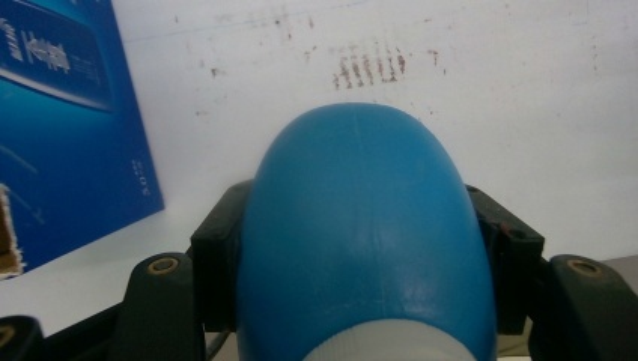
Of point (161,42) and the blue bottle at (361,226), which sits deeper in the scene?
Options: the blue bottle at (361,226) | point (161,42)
point (161,42)
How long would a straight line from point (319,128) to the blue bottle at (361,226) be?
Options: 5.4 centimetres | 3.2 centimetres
3.2 centimetres
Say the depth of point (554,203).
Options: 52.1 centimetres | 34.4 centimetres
34.4 centimetres
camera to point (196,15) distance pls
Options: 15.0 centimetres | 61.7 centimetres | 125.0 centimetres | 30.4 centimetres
30.4 centimetres
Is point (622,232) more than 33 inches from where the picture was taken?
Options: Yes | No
No
